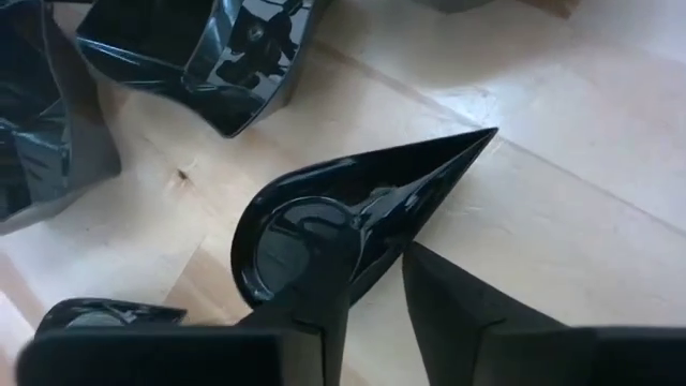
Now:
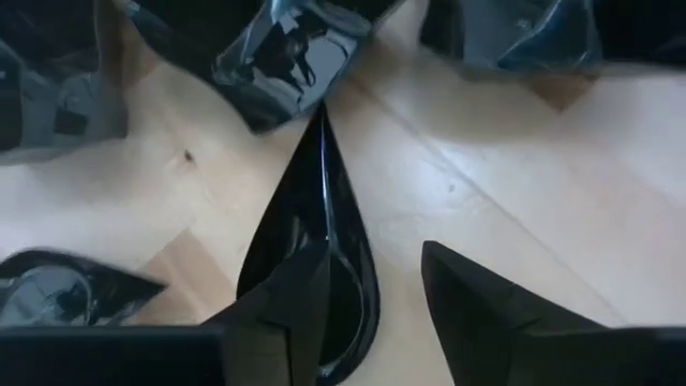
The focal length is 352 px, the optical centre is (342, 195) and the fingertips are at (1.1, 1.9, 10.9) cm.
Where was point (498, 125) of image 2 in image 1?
[495, 53]
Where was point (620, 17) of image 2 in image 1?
out of view
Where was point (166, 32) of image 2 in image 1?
[121, 57]
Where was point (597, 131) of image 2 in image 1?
[614, 27]
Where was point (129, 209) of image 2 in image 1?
[141, 242]
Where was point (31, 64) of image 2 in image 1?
[23, 126]
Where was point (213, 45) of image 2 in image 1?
[178, 57]
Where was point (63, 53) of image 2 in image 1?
[46, 106]
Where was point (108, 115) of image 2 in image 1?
[97, 155]
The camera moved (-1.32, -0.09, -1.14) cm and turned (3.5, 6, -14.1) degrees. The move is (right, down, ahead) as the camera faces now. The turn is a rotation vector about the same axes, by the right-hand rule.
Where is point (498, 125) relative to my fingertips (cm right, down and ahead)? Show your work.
Same point in image 1: (495, 53)
Lens distortion: small
With the camera's turn undone = (495, 53) rotated by (-3.5, -6, 14.1) degrees = (476, 117)
Parallax in x = 476 - 498 = -22 px
Pixels from centre = 476 - 342 = 134 px
Depth = (focal length × move right - pixels from centre × move ahead) / parallax = (352 × (-1.32) - 134 × (-1.14)) / (-22) = (-464.64 - (-152.76)) / (-22) = -311.88 / (-22) = 14.2 cm
Right of the camera = (x - centre x) × depth / focal length = (498 - 342) × 14.2 / 352 = 6.3 cm
Down from the camera = (y - centre y) × depth / focal length = (125 - 195) × 14.2 / 352 = -2.8 cm
Offset = (right, down, depth) - fingertips = (6.3, -2.8, 14.2) - (1.1, 1.9, 10.9) = (5.2, -4.7, 3.3) cm
Between the fingers? no
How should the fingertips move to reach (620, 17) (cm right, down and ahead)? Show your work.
Same point in image 1: out of view, so can't triangulate
Estimated depth ≈ 11.4 cm
Right of the camera = (x - centre x) × depth / focal length = (620 - 342) × 11.4 / 352 = 9.0 cm
Down from the camera = (y - centre y) × depth / focal length = (17 - 195) × 11.4 / 352 = -5.8 cm
Offset = (right, down, depth) - fingertips = (9.0, -5.8, 11.4) - (1.1, 1.9, 10.9) = (7.9, -7.7, 0.5) cm
Between the fingers? no
